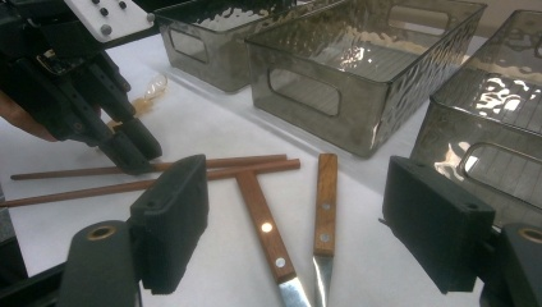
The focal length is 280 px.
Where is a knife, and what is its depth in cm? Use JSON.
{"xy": [279, 262], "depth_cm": 17.1}
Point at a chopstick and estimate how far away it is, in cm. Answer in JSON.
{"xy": [242, 161], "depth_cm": 25.1}
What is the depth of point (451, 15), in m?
0.359
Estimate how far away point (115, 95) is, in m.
0.233
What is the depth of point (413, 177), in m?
0.081
